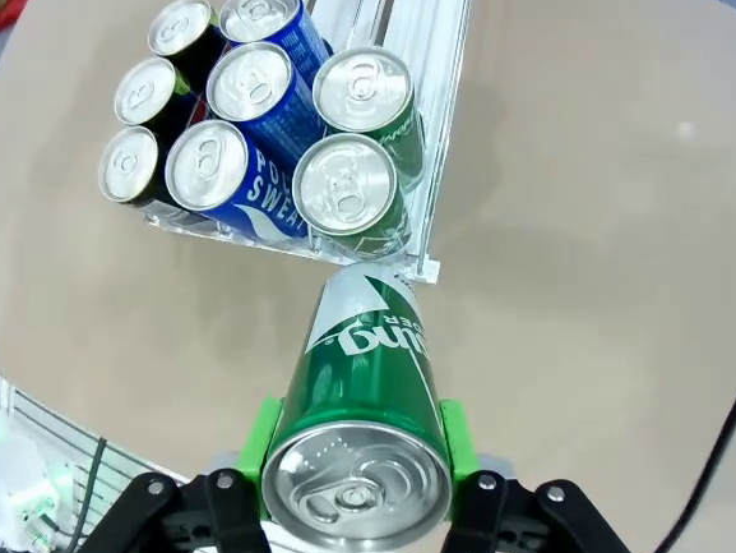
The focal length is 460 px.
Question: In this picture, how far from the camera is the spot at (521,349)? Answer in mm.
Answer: 334 mm

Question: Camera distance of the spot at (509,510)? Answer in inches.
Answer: 3.8 in

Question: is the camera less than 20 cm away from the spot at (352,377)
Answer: Yes

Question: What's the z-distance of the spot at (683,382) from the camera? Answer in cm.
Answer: 30.7 cm

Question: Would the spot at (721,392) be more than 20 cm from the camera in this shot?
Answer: Yes

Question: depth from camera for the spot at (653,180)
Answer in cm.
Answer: 32.5 cm

